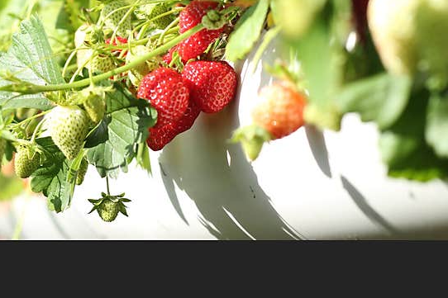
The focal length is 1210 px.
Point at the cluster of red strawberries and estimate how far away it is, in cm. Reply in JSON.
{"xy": [187, 82], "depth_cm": 64.0}
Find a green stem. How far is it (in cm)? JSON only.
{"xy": [116, 71], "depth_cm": 61.6}
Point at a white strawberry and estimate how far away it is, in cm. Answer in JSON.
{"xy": [394, 24], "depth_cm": 42.9}
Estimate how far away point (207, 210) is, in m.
0.67
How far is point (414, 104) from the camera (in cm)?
46.9
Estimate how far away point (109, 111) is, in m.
0.64
